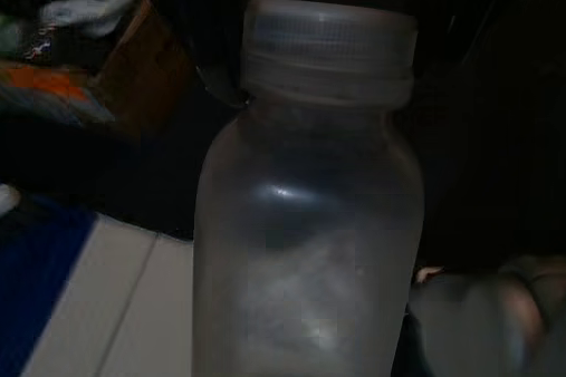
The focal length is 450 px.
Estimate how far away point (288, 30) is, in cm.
7.9
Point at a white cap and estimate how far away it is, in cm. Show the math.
Pixel: (326, 54)
Opposite edges: (243, 46), (411, 61)
Apparent size = √((411 - 243)² + (61 - 46)²) = 169 px
Physical size ≈ 3.2 cm
Distance from the camera = focal length × physical size / apparent size = 450 × 3.2 / 169 = 8.5 cm
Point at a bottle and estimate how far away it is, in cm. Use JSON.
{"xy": [309, 215], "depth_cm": 9.1}
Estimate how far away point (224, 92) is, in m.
0.09
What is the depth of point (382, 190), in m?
0.09
